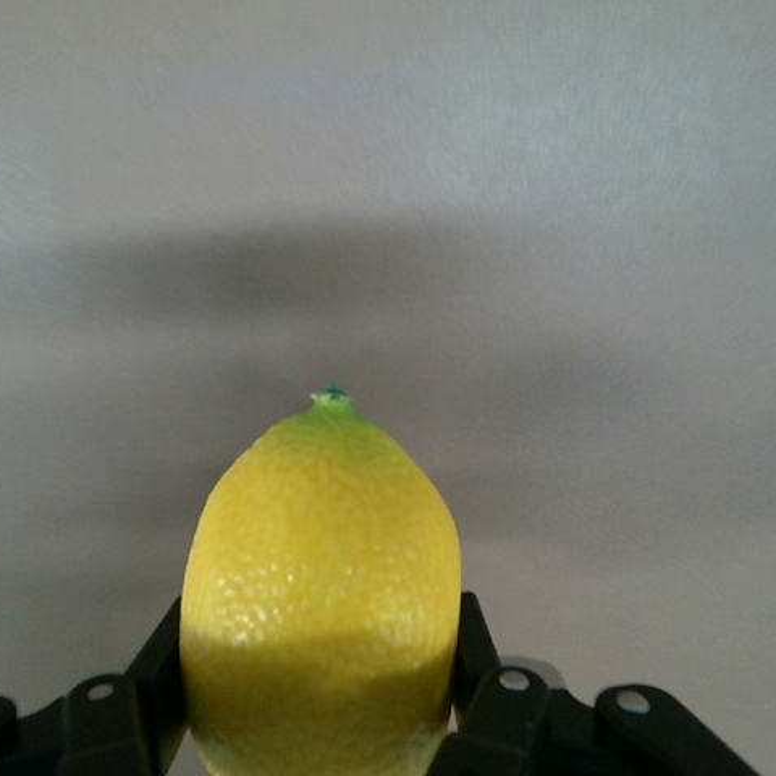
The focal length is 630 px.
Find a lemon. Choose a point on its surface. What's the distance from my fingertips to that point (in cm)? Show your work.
Where the fingertips would meet: at (326, 618), depth ≈ 16.4 cm
Lemon: at (322, 598), depth ≈ 11.4 cm
Forward = object depth - fingertip depth = 11.4 - 16.4 = -5.0 cm
Right of the fingertips ≈ 0.3 cm
Down from the fingertips ≈ -2.2 cm
Total distance = √(forward² + right² + down²) = √((-5.0)² + 0.3² + (-2.2)²) = 5.5 cm
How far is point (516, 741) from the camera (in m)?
0.093
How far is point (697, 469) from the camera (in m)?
0.223
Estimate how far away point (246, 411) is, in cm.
23.1
